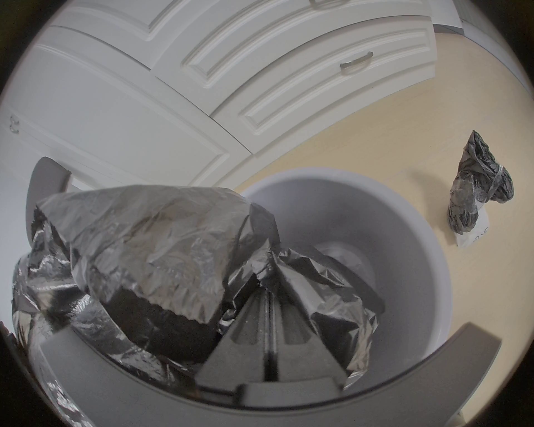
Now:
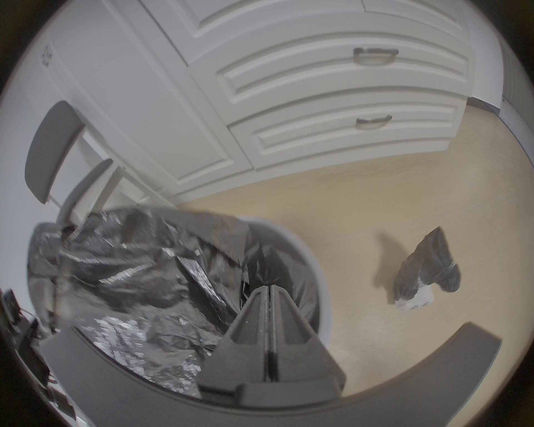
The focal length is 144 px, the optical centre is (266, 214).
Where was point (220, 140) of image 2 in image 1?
[209, 135]
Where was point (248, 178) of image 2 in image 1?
[251, 168]
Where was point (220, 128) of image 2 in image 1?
[204, 122]
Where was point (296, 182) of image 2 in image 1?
[302, 153]
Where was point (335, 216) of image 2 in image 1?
[358, 171]
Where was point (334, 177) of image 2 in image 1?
[340, 134]
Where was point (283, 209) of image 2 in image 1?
hidden
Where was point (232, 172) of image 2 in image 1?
[232, 166]
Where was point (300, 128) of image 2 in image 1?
[287, 92]
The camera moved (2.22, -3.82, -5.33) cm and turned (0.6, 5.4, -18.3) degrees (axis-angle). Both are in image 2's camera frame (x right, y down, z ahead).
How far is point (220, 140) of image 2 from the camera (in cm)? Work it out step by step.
Same point in image 1: (209, 135)
Lens distortion: too large to triangulate
Depth ≈ 39.7 cm
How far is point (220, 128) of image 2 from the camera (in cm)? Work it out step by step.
Same point in image 1: (204, 122)
Lens distortion: too large to triangulate
Depth ≈ 36.2 cm
